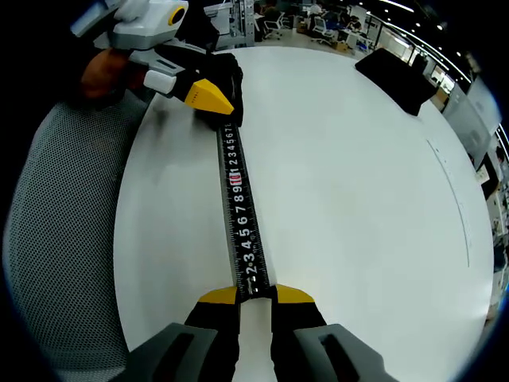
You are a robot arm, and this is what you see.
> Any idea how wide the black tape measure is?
2.3 centimeters.
